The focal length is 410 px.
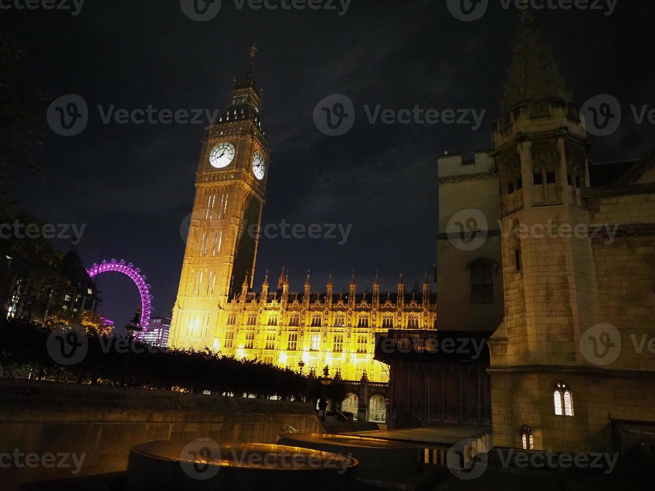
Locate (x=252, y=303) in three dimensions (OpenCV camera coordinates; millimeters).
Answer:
(-14161, 10998, 77750)

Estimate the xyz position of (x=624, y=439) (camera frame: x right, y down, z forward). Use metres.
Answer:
(8.49, 5.54, 11.80)

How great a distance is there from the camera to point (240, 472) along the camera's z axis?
5.85 m

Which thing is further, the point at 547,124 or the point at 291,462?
the point at 547,124

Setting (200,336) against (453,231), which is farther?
(200,336)

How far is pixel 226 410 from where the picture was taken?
15.5 m

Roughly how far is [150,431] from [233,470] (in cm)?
727

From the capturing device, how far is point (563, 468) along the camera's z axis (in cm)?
1091

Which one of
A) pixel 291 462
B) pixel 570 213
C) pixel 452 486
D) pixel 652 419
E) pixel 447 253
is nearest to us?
pixel 291 462

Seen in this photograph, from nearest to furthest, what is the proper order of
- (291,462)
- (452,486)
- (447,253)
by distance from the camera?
(291,462) → (452,486) → (447,253)

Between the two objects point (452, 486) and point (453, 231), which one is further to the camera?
point (453, 231)

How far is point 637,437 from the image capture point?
1158 cm

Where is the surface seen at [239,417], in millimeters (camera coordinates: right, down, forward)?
(-3420, 6693, 16094)

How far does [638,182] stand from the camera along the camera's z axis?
1501 centimetres

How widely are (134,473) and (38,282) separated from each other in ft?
14.2

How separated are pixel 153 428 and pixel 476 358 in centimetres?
1642

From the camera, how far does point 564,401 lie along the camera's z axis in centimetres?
1318

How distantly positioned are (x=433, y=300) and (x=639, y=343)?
189 feet

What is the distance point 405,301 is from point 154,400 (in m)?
62.9

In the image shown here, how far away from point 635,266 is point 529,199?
4.05 m

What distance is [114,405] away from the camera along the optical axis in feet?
36.2

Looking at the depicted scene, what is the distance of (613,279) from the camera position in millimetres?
14242

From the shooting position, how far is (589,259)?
1458 centimetres
